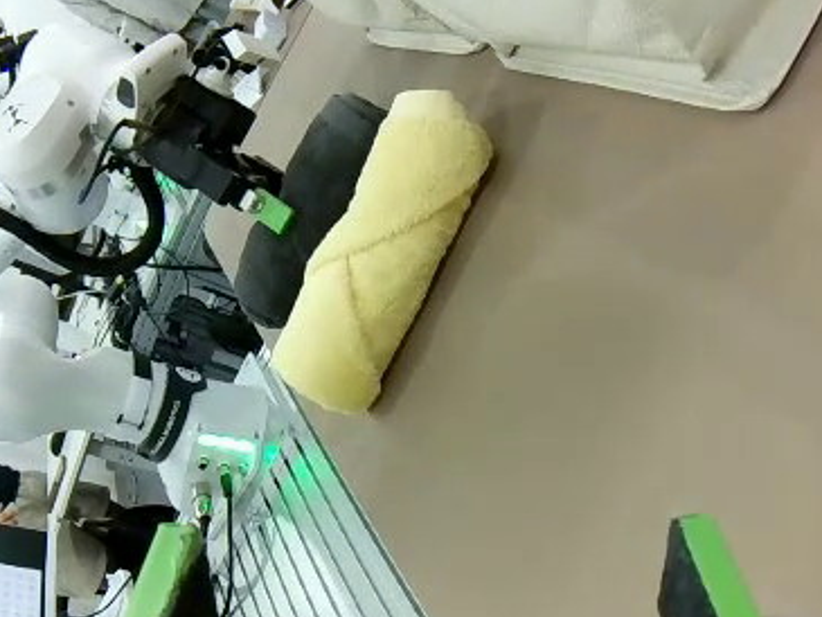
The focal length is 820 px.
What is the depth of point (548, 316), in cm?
45.2
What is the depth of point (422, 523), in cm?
47.6
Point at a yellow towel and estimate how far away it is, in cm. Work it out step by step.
Pixel: (372, 269)
Edge pixels: (310, 397), (454, 97)
Apparent size = √((454 − 310)² + (397 − 97)²) = 333 px
Actual size ≈ 21.9 cm
Distance = focal length × actual size ÷ apparent size = 820 × 21.9 ÷ 333 = 53.9 cm
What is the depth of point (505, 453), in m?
0.44
